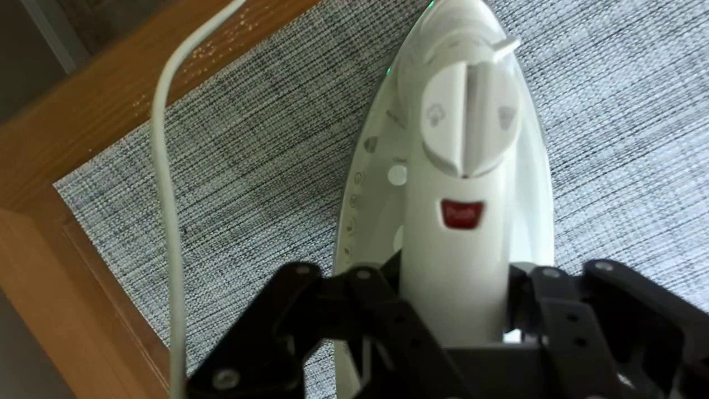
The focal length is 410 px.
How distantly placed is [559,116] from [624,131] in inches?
1.51

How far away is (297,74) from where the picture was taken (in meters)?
0.262

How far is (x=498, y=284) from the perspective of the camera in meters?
0.126

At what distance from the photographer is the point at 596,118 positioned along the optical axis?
244mm

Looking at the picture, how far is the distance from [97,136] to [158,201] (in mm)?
61

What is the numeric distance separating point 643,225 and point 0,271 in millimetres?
467

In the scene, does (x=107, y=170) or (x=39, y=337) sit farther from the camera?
(x=39, y=337)

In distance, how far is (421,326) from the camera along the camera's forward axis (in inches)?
3.70

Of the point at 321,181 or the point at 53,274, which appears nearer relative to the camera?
the point at 321,181

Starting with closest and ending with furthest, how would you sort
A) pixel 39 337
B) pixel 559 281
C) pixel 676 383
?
pixel 676 383 → pixel 559 281 → pixel 39 337

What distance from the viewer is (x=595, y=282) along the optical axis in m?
0.118

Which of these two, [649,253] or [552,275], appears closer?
[552,275]

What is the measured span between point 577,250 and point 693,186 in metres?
0.074

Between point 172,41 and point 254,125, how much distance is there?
7.4cm

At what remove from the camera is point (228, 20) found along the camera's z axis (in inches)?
10.19

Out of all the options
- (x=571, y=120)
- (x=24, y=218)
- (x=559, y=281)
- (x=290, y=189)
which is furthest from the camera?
(x=24, y=218)

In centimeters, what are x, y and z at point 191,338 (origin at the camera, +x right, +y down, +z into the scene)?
(-12.5, 10.7, 31.6)

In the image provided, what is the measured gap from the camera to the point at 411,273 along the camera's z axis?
0.434ft

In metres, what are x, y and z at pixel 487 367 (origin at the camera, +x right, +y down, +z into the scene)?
(0.029, 0.037, 0.090)

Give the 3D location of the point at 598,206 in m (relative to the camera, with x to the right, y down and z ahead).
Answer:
(0.151, 0.005, 0.253)

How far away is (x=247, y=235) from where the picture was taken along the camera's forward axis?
0.292 m

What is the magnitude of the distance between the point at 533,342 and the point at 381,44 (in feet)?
0.680

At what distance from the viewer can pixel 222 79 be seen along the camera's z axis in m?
0.269
